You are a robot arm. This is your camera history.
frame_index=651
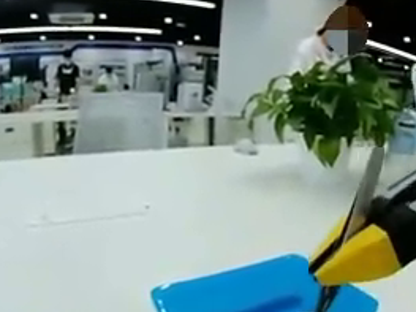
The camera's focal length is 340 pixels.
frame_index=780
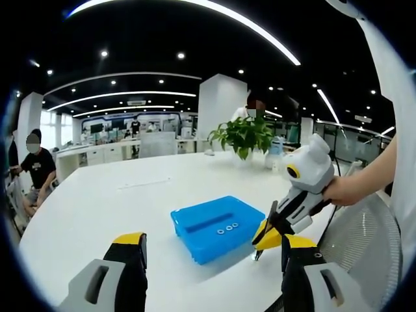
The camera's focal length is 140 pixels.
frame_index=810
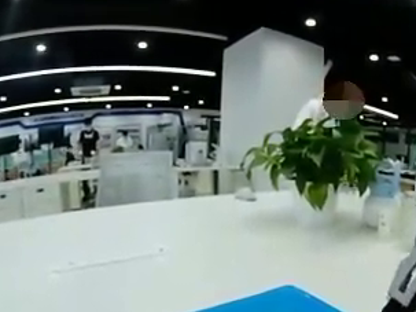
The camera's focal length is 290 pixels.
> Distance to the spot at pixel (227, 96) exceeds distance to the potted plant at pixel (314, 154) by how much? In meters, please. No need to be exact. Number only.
3.1
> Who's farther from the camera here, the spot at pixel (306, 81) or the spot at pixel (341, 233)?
spot at pixel (306, 81)
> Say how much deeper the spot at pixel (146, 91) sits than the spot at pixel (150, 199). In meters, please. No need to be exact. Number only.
3.5
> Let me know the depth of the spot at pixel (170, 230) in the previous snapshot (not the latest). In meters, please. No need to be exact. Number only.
0.3
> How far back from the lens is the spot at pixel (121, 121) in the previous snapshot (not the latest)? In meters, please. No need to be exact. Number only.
4.1
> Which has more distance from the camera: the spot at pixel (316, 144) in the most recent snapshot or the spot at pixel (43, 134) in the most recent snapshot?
spot at pixel (43, 134) in the most recent snapshot
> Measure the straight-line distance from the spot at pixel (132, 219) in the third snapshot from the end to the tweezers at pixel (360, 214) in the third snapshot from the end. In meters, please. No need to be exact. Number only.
0.5
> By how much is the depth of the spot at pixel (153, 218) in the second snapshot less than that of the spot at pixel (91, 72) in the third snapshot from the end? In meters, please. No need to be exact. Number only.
4.6
